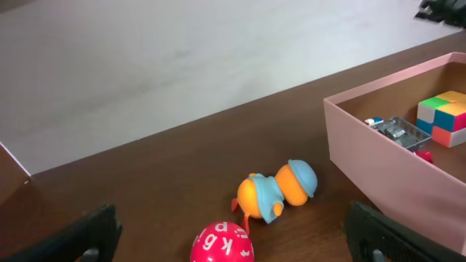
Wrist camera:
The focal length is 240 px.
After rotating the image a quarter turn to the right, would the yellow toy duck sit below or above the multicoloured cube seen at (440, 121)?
Above

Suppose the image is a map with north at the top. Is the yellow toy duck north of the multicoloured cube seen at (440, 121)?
No

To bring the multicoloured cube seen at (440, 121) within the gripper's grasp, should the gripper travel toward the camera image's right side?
Yes

